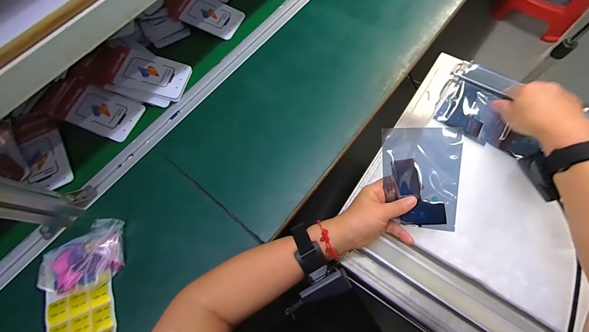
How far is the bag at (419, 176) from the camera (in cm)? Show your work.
Endpoints: (424, 127), (424, 228)
Actual size ≈ 14.0 cm
Size in the image = 228 - 127 = 101 px
Focal length ≈ 250 px
Depth = focal length × actual size / size in the image = 250 × 14.0 / 101 = 34.7 cm
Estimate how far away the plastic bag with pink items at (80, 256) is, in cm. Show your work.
Endpoints: (36, 287), (123, 228)
Actual size ≈ 16.7 cm
Size in the image = √((123 - 36)² + (287 - 228)²) = 105 px
Depth = focal length × actual size / size in the image = 250 × 16.7 / 105 = 39.8 cm
